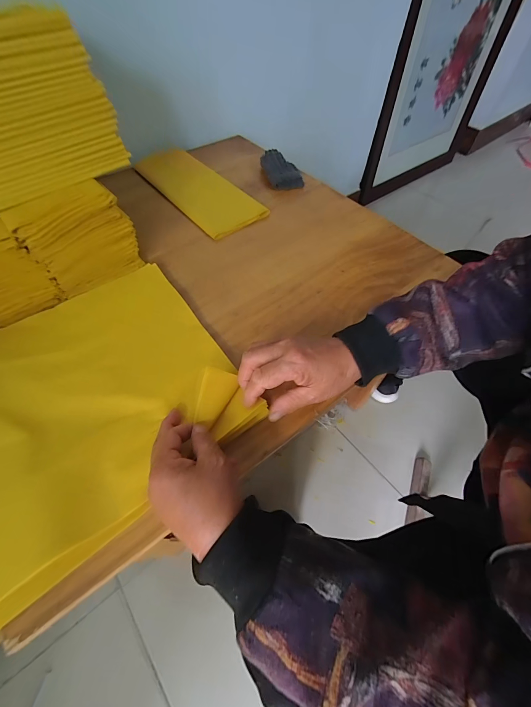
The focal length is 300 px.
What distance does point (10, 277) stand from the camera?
1.153 ft

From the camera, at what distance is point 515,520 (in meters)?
0.231

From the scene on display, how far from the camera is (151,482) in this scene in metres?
0.236

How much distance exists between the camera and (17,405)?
1.019 ft

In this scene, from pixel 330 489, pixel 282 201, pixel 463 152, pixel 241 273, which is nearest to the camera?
pixel 241 273

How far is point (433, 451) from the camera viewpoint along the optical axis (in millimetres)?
737

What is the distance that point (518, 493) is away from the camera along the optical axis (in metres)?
0.241

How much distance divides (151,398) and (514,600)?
1.058 ft

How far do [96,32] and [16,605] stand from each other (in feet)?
2.841

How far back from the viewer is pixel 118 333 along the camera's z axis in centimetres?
36.5

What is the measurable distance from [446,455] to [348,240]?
22.57 inches

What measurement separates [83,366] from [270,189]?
470 mm

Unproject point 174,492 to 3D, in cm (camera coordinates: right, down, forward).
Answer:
(-7.0, 10.6, 22.7)

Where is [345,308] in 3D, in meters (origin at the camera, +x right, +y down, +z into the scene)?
(0.113, -0.064, 0.417)

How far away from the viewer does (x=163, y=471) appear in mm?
236

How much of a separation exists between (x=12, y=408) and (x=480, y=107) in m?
2.163

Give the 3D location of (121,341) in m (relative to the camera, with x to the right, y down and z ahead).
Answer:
(-0.178, -0.016, 0.359)

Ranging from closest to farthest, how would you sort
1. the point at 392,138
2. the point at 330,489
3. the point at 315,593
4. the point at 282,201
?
the point at 315,593, the point at 282,201, the point at 330,489, the point at 392,138

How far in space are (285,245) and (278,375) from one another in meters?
0.286

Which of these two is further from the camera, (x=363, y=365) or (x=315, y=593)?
(x=363, y=365)

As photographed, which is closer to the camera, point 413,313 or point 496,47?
point 413,313

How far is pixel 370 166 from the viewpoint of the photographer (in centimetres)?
128.7

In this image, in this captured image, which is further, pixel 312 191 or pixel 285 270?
pixel 312 191
